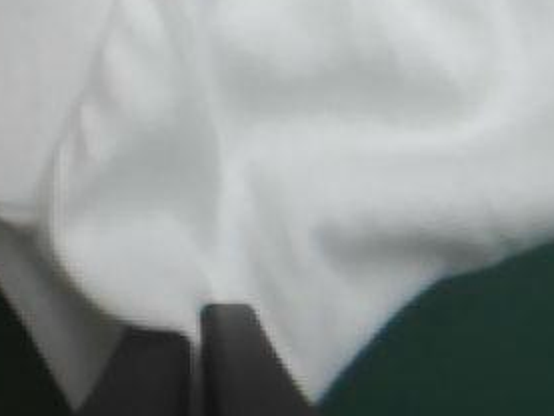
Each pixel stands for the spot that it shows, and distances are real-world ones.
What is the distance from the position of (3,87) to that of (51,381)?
45 mm

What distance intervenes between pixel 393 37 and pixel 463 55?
13 millimetres

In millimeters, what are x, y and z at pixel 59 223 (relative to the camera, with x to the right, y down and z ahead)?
(-28, 2, 126)

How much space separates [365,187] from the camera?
144 millimetres

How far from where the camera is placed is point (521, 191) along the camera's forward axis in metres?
0.152

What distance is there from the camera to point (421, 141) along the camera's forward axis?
151 millimetres

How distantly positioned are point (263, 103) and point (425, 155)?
0.086 feet

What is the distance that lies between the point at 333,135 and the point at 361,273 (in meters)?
0.021

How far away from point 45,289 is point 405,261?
0.053 m

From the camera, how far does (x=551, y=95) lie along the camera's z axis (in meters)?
0.158

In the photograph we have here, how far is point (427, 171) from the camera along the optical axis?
14.9cm

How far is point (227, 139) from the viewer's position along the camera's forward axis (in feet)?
0.462

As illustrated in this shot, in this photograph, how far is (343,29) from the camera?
0.144 metres

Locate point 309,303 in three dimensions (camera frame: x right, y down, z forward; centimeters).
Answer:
(0.4, 1.3, 14.2)

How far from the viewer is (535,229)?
154 millimetres

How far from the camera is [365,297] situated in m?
0.148

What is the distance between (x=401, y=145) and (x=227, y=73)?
0.095 feet

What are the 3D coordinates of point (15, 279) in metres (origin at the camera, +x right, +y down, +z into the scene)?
(-0.036, 0.010, 0.134)
